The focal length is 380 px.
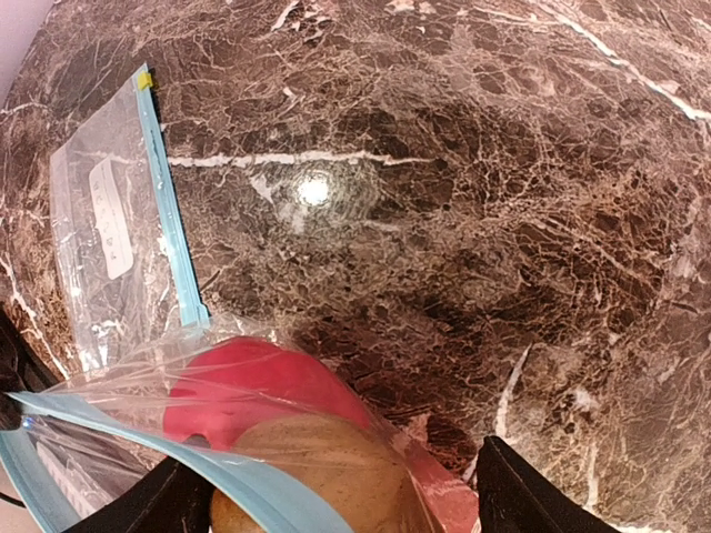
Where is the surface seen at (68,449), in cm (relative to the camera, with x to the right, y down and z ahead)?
(-23.4, 15.3, 23.7)

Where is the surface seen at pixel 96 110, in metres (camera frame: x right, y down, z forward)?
(-0.204, -0.129, 0.248)

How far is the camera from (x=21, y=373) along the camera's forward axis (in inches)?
10.28

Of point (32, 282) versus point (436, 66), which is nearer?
point (436, 66)

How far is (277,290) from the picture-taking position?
0.619ft

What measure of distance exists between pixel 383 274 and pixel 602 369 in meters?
0.113

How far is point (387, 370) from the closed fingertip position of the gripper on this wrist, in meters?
0.079

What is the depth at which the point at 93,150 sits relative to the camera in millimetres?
242

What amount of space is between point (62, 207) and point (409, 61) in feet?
0.905

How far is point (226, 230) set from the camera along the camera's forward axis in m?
0.200

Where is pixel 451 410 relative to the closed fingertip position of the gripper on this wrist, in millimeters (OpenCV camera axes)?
(48, 13, 67)

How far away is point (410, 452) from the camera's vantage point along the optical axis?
0.164 metres

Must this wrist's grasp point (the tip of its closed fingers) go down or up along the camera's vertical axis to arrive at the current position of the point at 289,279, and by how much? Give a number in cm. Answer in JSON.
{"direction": "up", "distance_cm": 4.6}

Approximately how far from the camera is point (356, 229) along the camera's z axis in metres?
0.179

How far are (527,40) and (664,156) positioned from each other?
0.092m

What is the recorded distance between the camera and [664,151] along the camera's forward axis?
0.444 feet

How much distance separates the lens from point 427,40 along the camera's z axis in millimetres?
173

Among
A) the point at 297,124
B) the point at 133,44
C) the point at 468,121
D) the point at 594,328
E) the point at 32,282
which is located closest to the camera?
the point at 594,328

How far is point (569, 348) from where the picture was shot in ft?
0.483

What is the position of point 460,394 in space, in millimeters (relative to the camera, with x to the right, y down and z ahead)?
(52, 57, 160)

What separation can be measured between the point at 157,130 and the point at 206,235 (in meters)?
0.089

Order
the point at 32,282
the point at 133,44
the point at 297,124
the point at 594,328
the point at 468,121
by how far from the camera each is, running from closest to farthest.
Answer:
the point at 594,328 → the point at 468,121 → the point at 297,124 → the point at 133,44 → the point at 32,282

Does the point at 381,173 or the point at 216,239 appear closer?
the point at 381,173

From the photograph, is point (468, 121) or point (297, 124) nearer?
point (468, 121)

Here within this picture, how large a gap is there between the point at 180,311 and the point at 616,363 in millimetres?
226

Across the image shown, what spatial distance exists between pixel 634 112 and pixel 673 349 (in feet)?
0.382

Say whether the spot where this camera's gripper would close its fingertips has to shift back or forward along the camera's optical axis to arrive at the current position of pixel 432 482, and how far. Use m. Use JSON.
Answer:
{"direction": "forward", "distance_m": 0.067}
